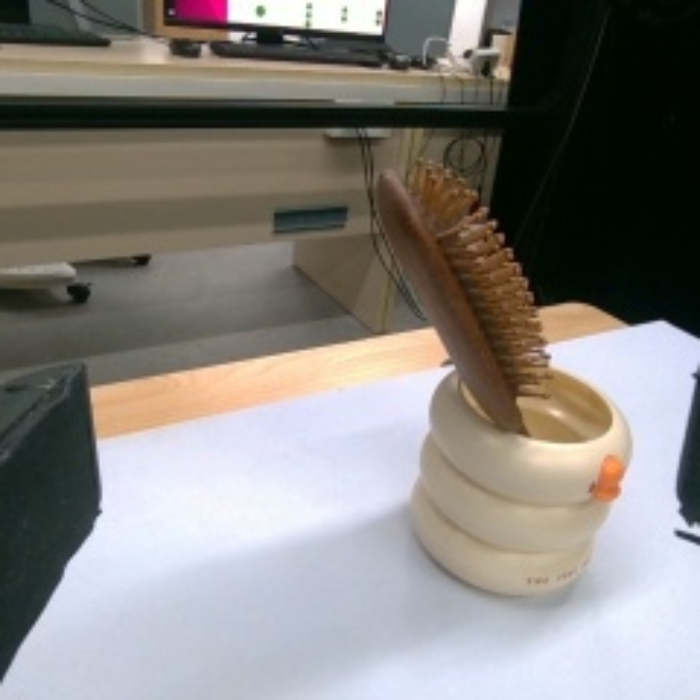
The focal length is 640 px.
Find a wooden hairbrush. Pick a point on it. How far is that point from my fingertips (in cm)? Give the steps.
Where the fingertips would meet: at (372, 392), depth ≈ 11.4 cm
Wooden hairbrush: at (462, 269), depth ≈ 25.3 cm
Forward = object depth - fingertip depth = 25.3 - 11.4 = 13.9 cm
Right of the fingertips ≈ 4.8 cm
Down from the fingertips ≈ -4.0 cm
Distance = √(forward² + right² + down²) = √(13.9² + 4.8² + (-4.0)²) = 15.2 cm
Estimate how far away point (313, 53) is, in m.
1.61
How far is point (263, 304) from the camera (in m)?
2.01
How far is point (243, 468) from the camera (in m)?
0.41
